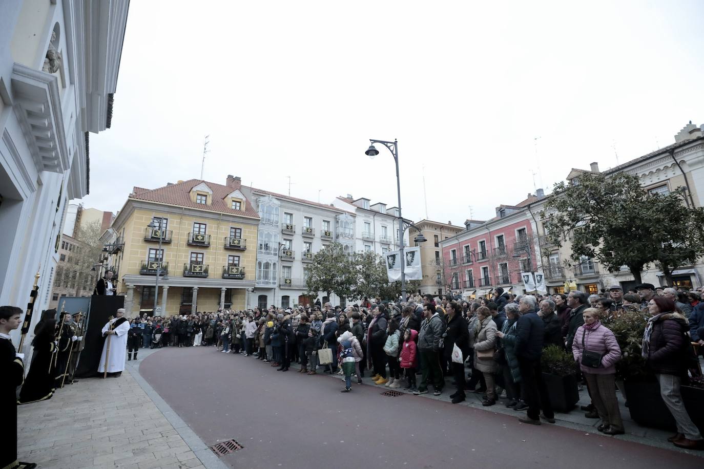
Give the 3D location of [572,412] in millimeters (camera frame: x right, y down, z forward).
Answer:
(3735, 3031, 5672)

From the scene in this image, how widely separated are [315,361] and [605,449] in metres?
7.96

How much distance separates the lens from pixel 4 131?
13.4 feet

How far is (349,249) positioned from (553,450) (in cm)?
3828

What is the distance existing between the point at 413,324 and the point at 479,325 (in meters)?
1.85

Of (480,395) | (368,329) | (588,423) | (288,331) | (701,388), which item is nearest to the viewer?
(701,388)

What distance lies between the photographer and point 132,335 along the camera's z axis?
560 inches

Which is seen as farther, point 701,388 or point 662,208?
point 662,208

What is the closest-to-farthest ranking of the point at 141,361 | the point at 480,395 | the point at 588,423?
the point at 588,423 → the point at 480,395 → the point at 141,361

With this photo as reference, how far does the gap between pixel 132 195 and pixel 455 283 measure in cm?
3466

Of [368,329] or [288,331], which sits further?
[288,331]

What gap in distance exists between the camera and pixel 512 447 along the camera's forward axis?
449cm

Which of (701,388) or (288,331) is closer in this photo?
(701,388)

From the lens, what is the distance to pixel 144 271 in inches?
1129

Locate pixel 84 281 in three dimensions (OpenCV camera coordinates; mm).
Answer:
(-31432, 5515, 39312)

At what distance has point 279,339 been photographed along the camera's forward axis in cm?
1204

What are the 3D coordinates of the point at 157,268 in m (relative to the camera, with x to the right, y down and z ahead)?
(-15.29, 2.68, 26.28)

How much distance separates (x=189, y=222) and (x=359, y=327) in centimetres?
2746

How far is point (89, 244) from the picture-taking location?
3925 cm

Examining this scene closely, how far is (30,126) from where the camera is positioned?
15.5 ft

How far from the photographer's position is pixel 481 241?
3731cm

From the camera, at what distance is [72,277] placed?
1615 inches

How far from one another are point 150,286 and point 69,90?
26.0m
